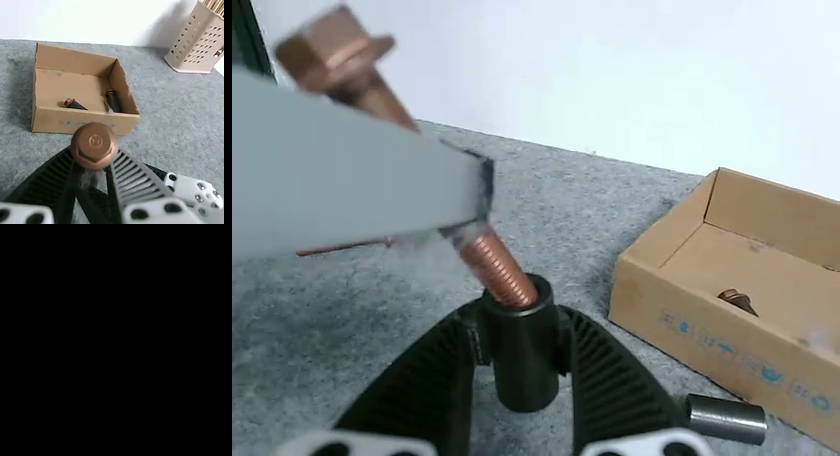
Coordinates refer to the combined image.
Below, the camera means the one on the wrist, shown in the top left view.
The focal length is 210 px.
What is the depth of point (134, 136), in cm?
35.5
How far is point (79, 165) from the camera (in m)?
0.103
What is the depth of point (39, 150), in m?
0.284
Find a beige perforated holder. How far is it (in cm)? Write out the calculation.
Pixel: (204, 37)
Opposite edges: (187, 72), (221, 17)
Apparent span = √((221 - 187)² + (72 - 17)²) = 65 px
True span ≈ 15.3 cm
Depth = focal length × true span / apparent span = 210 × 15.3 / 65 = 49.4 cm
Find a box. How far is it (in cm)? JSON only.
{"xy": [44, 116], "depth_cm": 27.7}
